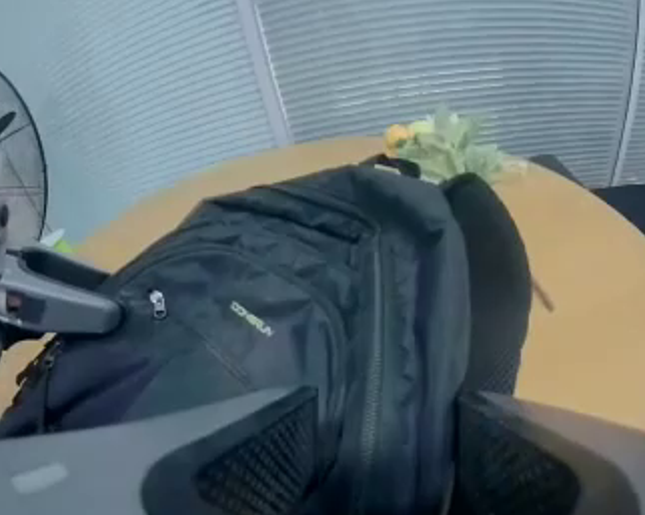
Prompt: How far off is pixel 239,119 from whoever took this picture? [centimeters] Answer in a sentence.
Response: From the viewpoint of this photo, pixel 239,119 is 78.8 centimeters away.

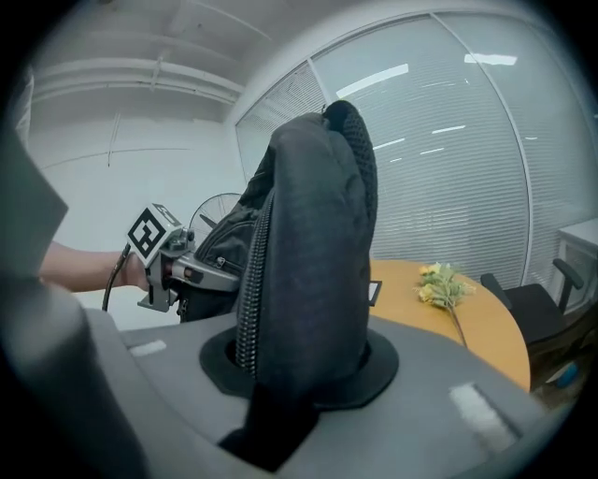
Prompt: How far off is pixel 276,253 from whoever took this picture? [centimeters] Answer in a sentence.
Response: From the viewpoint of this photo, pixel 276,253 is 7.0 centimeters away.

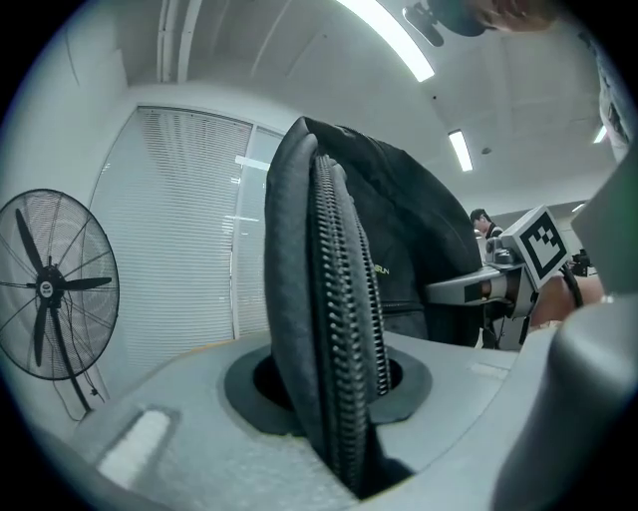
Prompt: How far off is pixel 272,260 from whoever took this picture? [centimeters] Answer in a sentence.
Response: From the viewpoint of this photo, pixel 272,260 is 6.5 centimeters away.

